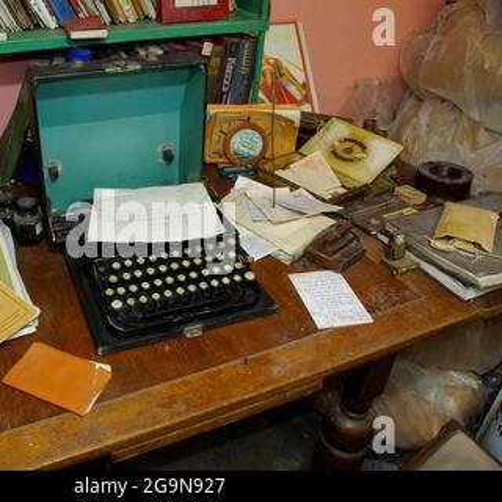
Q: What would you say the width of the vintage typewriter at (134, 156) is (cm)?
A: 27.5 cm.
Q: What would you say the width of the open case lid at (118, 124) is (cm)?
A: 30.5 cm.
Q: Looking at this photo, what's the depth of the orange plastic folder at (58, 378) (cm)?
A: 112.9 cm.
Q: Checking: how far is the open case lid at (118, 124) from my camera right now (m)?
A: 1.454 m.
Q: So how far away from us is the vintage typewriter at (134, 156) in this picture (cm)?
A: 149.4 cm.
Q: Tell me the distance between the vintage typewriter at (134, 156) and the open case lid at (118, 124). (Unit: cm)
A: 7.2 cm.
